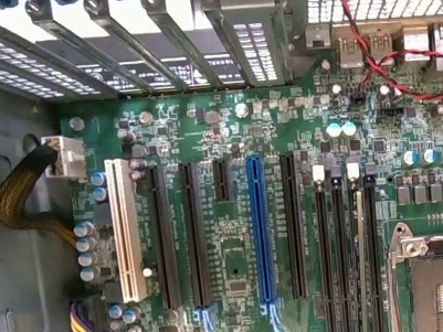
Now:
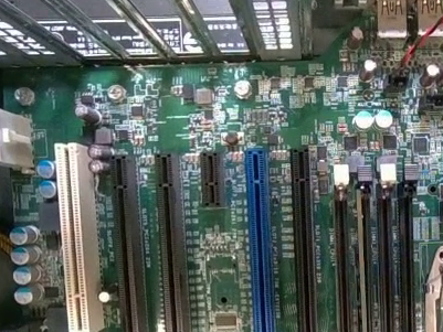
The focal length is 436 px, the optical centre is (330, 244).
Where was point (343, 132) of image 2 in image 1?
[319, 139]
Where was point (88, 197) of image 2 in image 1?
[130, 199]
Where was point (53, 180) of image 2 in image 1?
[104, 187]
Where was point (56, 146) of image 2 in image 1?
[106, 161]
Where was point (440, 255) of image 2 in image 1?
[397, 229]
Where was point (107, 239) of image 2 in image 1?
[145, 230]
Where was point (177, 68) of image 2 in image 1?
[190, 97]
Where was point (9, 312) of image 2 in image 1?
[76, 288]
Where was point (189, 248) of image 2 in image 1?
[207, 233]
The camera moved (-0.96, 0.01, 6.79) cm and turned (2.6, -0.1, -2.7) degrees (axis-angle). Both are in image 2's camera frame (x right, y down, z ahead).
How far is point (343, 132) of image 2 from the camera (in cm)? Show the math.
In image 1: (319, 139)
Lens distortion: small
With the camera's turn undone = (319, 139) rotated by (-2.6, 0.1, 2.7) degrees = (324, 159)
Parallax in y = 159 - 132 = 27 px
Pixels from centre = 159 - 244 = -85 px
Depth = (focal length * move down - pixels from centre * move ahead) / parallax = (436 * 0.01 - (-85) * 6.79) / 27 = (4.36 - (-577.15)) / 27 = 581.51 / 27 = 21.5 cm
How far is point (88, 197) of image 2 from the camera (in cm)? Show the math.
In image 1: (130, 199)
Lens distortion: small
With the camera's turn undone = (130, 199) rotated by (-2.6, 0.1, 2.7) degrees = (134, 210)
Parallax in x = 134 - 88 = 46 px
Pixels from centre = 134 - 330 = -196 px
Depth = (focal length * move right - pixels from centre * move ahead) / parallax = (436 * (-0.96) - (-196) * 6.79) / 46 = (-418.56 - (-1330.84)) / 46 = 912.28 / 46 = 19.8 cm
